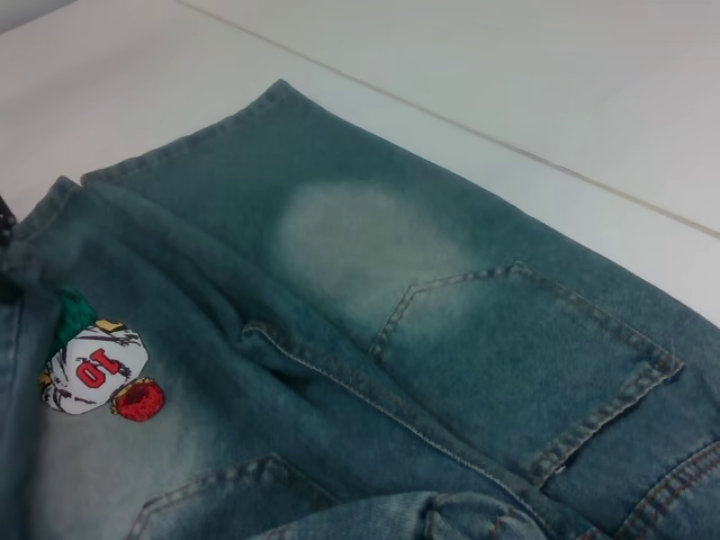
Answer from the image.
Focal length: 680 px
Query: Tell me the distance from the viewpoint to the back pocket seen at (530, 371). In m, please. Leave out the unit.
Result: 0.341
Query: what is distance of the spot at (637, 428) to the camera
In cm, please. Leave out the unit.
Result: 30.9
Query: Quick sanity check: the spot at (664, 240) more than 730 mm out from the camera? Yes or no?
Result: No.
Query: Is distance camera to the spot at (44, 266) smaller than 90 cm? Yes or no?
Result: Yes.
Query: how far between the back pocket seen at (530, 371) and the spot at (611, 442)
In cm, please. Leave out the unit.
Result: 5.1
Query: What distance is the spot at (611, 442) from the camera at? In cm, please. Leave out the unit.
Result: 30.6
